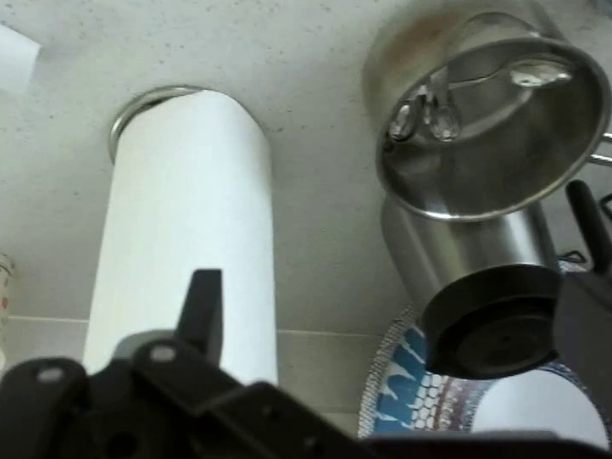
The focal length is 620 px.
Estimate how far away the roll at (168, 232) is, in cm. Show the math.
True size: about 12.6 cm
Edges: (104, 229), (272, 239)
Size in pixels = sqrt((272 - 104)^2 + (239 - 229)^2) = 168 px
Depth = focal length * true size / size in pixels = 620 * 12.6 / 168 = 46.5 cm
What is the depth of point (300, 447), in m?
0.085
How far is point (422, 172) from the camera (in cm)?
52.0
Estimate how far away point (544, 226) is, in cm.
55.3
